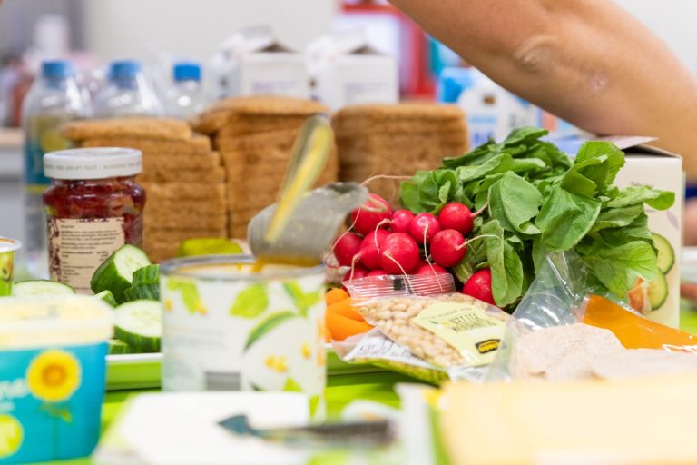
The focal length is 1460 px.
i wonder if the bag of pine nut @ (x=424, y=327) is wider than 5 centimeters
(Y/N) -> Y
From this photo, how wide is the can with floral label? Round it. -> about 11 centimeters
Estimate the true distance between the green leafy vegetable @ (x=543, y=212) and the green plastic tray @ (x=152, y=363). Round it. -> about 36 centimeters
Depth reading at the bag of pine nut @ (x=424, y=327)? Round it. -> about 109 centimeters
